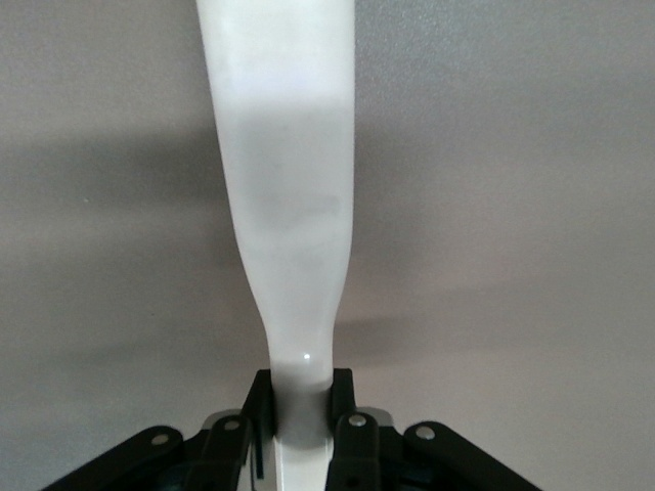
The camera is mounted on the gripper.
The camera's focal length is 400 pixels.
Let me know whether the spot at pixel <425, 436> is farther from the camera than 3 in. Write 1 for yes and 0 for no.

1

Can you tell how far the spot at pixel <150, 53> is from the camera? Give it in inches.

5.8 in.

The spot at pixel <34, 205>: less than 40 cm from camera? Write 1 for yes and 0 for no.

1

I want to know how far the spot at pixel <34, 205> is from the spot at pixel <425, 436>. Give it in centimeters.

17.7 cm.

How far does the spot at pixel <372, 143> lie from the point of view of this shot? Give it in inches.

6.4 in.

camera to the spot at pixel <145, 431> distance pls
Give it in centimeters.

10.9 cm.

